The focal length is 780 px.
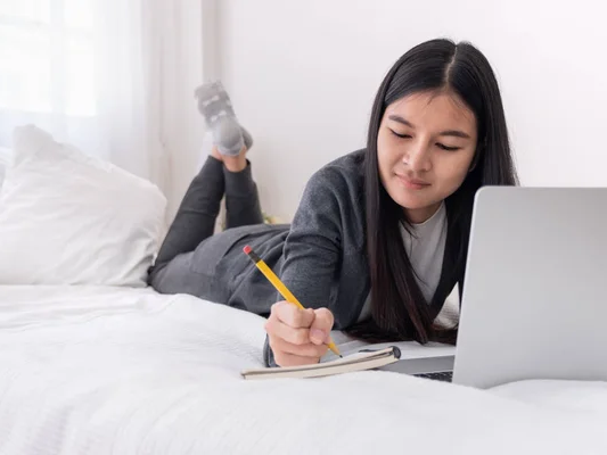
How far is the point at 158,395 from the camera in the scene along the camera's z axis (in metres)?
0.78

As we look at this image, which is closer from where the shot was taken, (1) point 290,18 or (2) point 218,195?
(2) point 218,195

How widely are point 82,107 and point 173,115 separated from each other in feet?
1.29

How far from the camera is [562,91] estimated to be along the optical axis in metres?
1.91

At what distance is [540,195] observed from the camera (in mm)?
732

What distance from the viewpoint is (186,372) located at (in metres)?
0.89

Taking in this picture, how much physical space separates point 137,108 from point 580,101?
1.42 metres

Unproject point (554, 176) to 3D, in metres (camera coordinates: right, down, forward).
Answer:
(0.64, -0.13, 1.96)

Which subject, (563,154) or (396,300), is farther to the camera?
(563,154)

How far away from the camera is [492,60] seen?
205 centimetres

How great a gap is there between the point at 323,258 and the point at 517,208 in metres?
0.44

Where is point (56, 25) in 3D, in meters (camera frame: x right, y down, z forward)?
(-0.74, -0.60, 2.34)

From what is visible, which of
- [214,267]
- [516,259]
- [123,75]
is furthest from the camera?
[123,75]

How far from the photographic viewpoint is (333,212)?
3.82 ft

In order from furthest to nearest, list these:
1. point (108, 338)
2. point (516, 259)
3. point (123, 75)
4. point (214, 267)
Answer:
1. point (123, 75)
2. point (214, 267)
3. point (108, 338)
4. point (516, 259)

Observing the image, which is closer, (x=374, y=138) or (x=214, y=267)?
(x=374, y=138)

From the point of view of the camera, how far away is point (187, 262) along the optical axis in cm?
178

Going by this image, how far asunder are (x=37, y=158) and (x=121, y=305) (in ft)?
1.84

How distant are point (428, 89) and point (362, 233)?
24 centimetres

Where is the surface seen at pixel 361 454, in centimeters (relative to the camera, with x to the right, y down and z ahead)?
(5, 18, 61)

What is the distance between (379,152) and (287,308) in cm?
34

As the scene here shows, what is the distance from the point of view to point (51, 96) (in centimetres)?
234

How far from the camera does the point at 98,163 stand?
196cm
